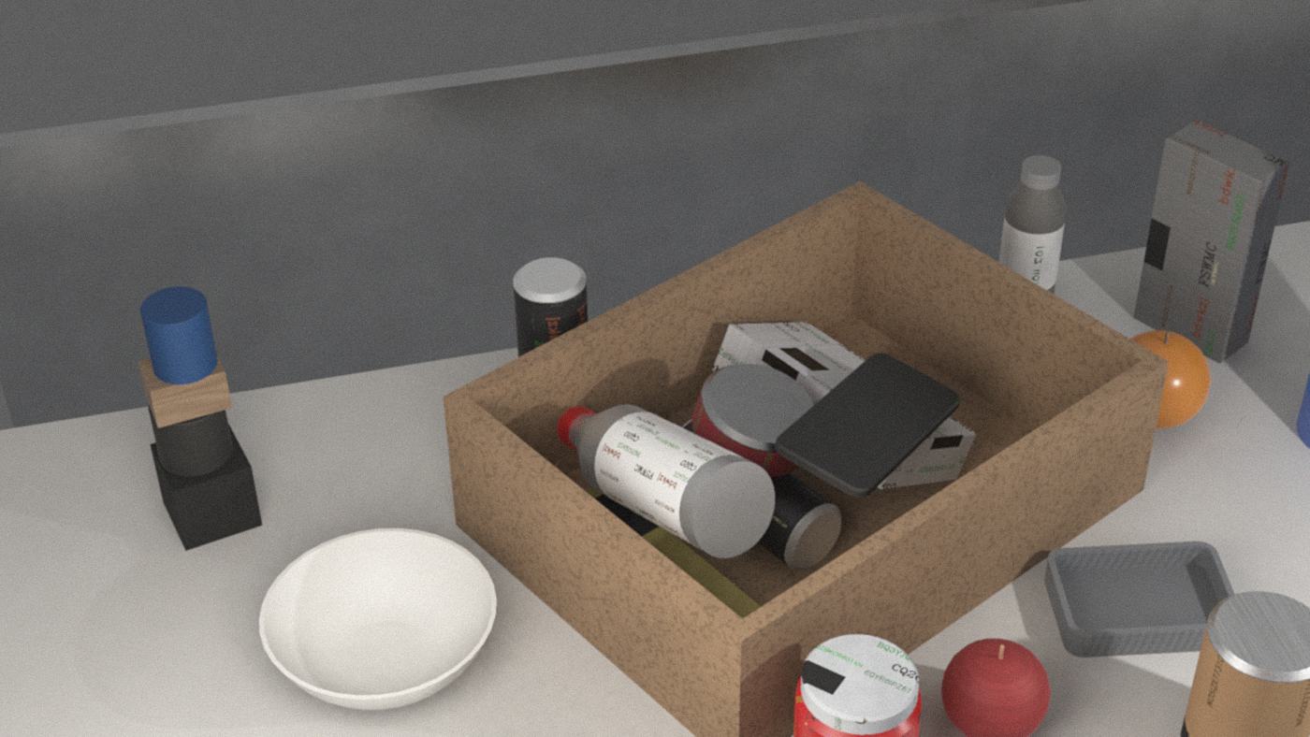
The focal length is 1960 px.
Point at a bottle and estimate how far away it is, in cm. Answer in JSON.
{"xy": [672, 477], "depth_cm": 125.2}
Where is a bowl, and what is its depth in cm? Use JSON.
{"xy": [378, 617], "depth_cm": 132.8}
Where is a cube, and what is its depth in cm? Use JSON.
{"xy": [211, 499], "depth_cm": 137.1}
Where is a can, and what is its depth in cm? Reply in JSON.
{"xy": [750, 412], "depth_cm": 134.6}
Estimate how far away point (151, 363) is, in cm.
133.3
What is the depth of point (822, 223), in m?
1.50
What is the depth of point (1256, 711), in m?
1.16
